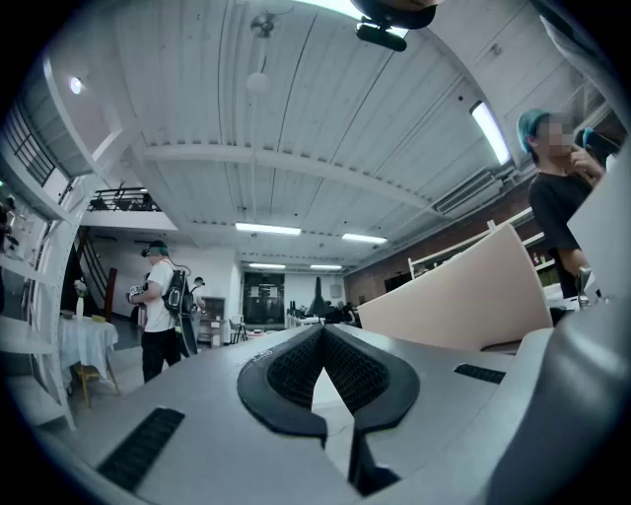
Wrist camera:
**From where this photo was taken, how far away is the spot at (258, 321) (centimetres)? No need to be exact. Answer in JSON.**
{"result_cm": 496}

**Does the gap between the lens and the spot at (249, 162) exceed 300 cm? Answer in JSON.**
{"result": false}

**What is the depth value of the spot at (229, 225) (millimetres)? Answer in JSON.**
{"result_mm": 3214}

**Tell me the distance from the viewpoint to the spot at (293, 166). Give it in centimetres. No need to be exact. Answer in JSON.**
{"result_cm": 176}

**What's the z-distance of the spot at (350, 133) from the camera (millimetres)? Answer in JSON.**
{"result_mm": 1527}

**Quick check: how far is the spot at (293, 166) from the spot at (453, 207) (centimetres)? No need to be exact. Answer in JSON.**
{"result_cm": 311}

